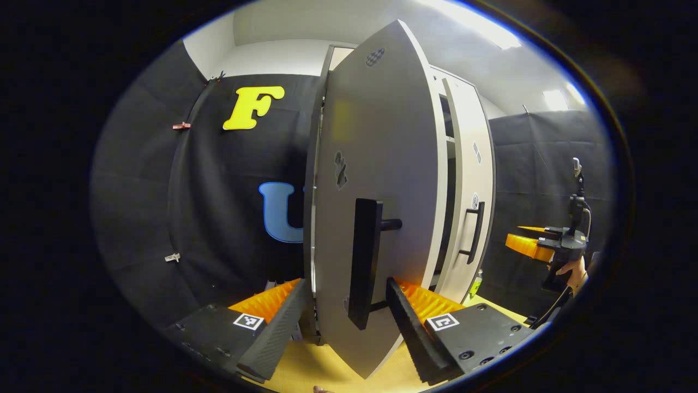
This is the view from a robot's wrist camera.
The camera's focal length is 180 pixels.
As for the spot at pixel (299, 195) and the spot at pixel (332, 128), the farther away is the spot at pixel (299, 195).
The spot at pixel (225, 282) has a depth from the camera of 67.7 cm.
The spot at pixel (229, 183) has a depth from the camera of 70.7 cm.
The spot at pixel (260, 234) lies at roughly 78.8 cm from the camera.
The distance between the camera and the spot at pixel (307, 119) comes out to 83.6 cm.
The distance separating the spot at pixel (225, 282) and the spot at pixel (343, 70) is roughly 113.8 cm.
